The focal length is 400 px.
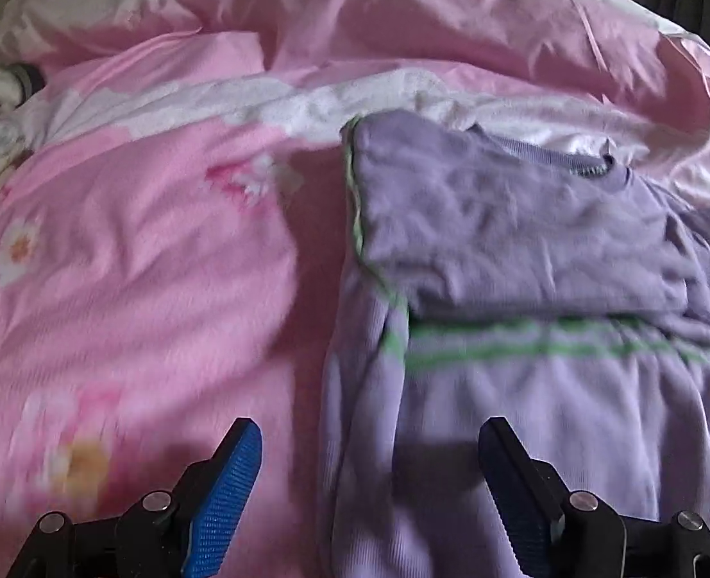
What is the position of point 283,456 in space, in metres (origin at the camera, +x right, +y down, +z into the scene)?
(-0.026, 0.058, 0.128)

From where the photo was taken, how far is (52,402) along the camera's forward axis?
0.125 meters

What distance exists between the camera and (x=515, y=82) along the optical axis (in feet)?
1.211

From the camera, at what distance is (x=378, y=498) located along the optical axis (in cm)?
11.0

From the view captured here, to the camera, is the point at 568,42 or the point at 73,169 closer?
the point at 73,169

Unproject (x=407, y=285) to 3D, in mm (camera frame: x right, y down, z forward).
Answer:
(22, -2, 163)

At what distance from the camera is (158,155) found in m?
0.244

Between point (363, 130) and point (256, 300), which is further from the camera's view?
point (363, 130)

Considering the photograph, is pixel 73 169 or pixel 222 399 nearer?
pixel 222 399

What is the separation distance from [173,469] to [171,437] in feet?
0.043

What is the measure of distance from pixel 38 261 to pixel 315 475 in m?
0.215

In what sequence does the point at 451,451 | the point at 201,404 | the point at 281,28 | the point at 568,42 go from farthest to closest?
the point at 281,28
the point at 568,42
the point at 201,404
the point at 451,451

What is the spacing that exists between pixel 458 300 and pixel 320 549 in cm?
11.0

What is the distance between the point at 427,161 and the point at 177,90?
0.284 m

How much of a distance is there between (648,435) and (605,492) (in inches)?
1.59

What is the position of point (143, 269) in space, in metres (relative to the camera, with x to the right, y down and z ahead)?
(-0.112, -0.012, 0.187)

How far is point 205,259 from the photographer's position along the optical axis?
196 mm

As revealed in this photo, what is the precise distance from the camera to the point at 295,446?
131 mm

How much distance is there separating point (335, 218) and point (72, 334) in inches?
6.27

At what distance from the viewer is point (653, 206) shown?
10.71 inches

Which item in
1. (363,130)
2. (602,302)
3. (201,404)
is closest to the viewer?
(201,404)

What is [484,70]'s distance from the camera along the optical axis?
1.240 feet

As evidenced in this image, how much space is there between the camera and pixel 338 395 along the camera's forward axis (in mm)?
134
